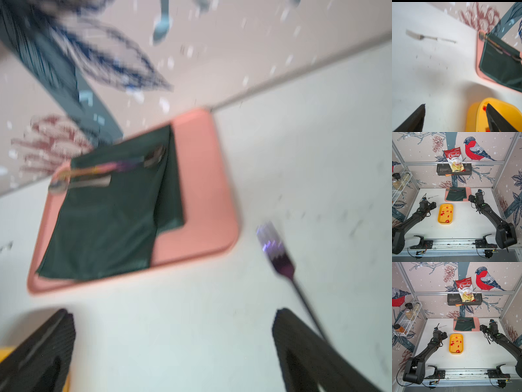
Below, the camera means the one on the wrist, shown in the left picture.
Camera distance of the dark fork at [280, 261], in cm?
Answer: 27.9 cm
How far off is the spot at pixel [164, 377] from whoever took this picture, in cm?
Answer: 25.2 cm
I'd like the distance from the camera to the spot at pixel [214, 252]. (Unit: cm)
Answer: 30.1 cm
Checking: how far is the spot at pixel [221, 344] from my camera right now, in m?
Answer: 0.254 m
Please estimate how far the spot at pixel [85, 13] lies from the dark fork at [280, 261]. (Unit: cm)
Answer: 41.6 cm
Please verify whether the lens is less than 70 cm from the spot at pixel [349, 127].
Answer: yes
